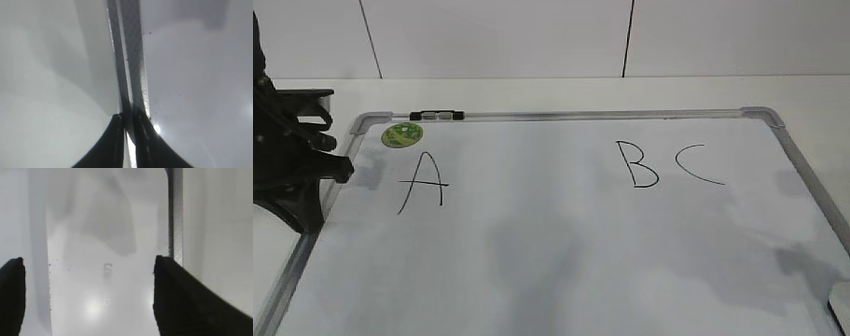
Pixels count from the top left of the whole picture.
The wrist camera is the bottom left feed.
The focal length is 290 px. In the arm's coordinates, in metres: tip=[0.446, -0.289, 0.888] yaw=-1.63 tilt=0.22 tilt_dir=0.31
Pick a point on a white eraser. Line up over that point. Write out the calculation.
White eraser: at (107, 255)
Where the gripper would land: (91, 254)
Gap right in the picture ≈ 0.008 m
Gap up in the picture ≈ -0.001 m
Picture right, in the arm's axes = (cos(yaw), sin(yaw)) = (cos(-1.63), sin(-1.63)) = (-0.059, -0.998)
Picture up, in the arm's axes = (-sin(yaw), cos(yaw)) = (0.998, -0.059)
Move = gap right × picture right + gap up × picture up = 0.008 × (-0.059, -0.998) + (-0.001) × (0.998, -0.059) = (-0.001, -0.008) m
Goal = tip + move = (0.446, -0.289) + (-0.001, -0.008) = (0.445, -0.297) m
Distance to move = √((-0.001)² + (-0.008)²) = 0.008 m
Already lined up (within 0.02 m)? 0.008 < 0.02, so yes
